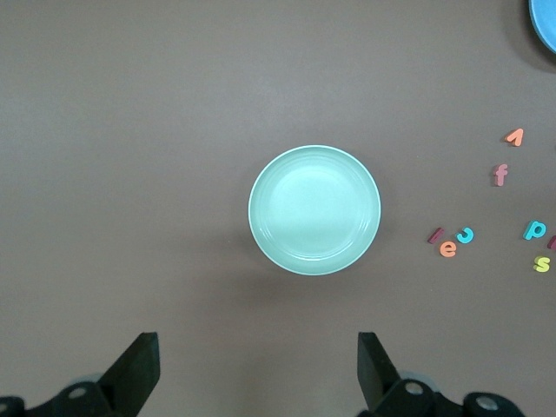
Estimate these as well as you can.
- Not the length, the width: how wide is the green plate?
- 19.7 centimetres.
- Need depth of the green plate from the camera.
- 52.0 centimetres.
